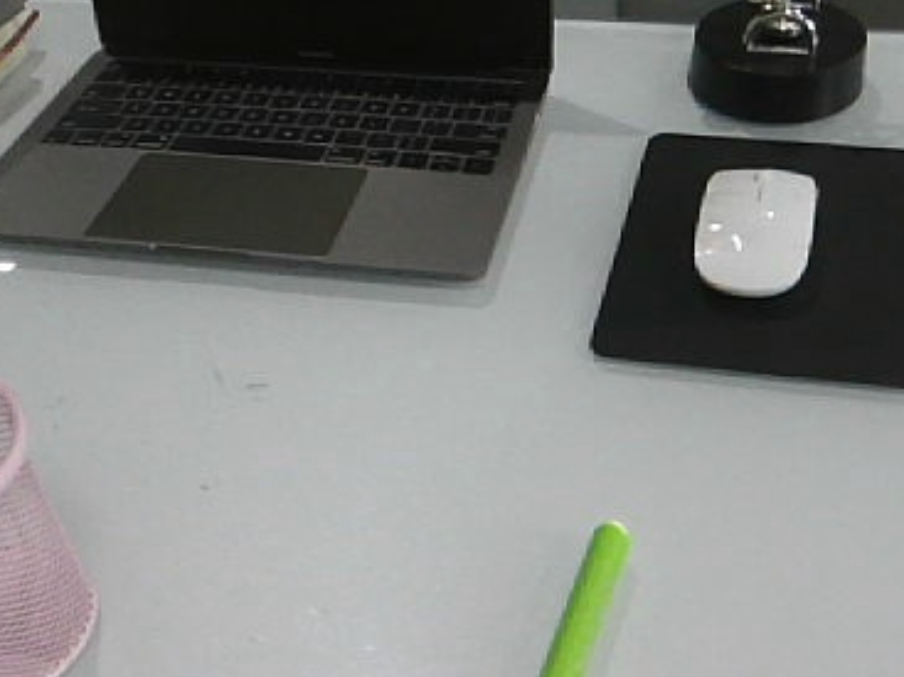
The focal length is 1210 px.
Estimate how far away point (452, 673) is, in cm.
46.4
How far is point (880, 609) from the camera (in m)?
0.476
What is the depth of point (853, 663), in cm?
46.0
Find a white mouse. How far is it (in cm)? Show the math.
Location: (757, 212)
Endpoints: (698, 225), (811, 239)
Apparent span = sqrt((811 - 698)^2 + (239 - 225)^2) = 114 px
True span: about 5.7 cm
Distance = focal length * true span / apparent span = 1210 * 5.7 / 114 = 60.5 cm
